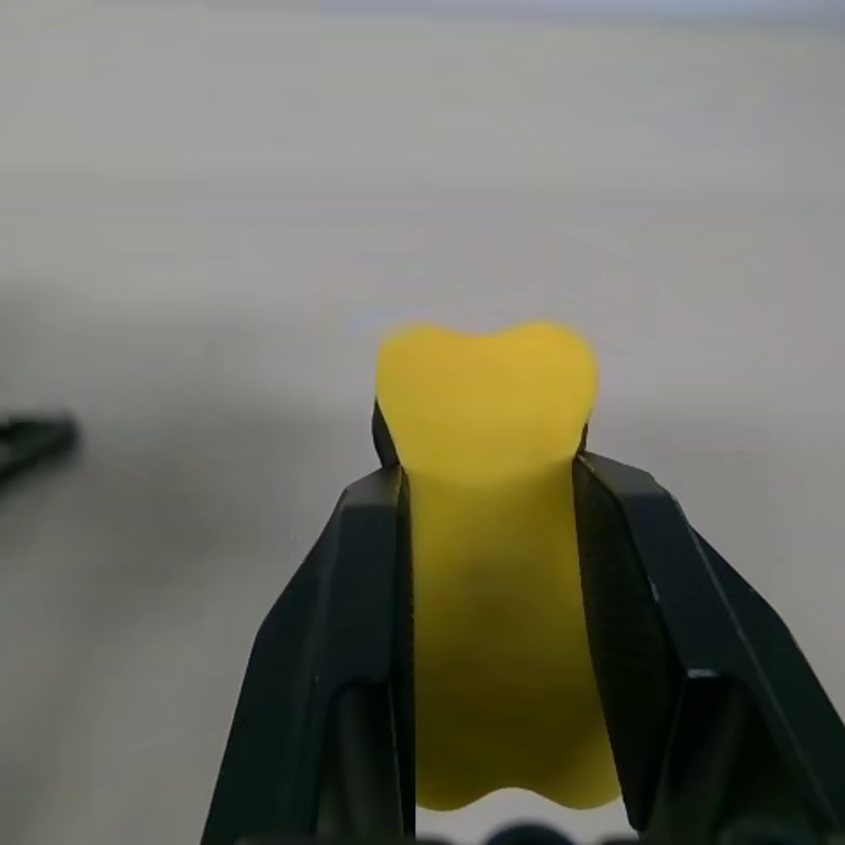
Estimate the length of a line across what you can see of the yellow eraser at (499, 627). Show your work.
True size ~ 6.0 cm
Opposite edges: (485, 335), (508, 787)
Size in pixels = sqrt((508 - 485)**2 + (787 - 335)**2) = 453 px
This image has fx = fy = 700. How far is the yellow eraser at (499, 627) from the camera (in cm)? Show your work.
Depth = focal length * true size / size in pixels = 700 * 6.0 / 453 = 9.3 cm
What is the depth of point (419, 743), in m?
0.085
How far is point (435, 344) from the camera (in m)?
0.102
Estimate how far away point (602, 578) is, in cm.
8.0
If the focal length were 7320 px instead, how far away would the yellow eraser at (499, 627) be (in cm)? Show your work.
Depth = focal length * true size / size in pixels = 7320 * 6.0 / 453 = 97.0 cm
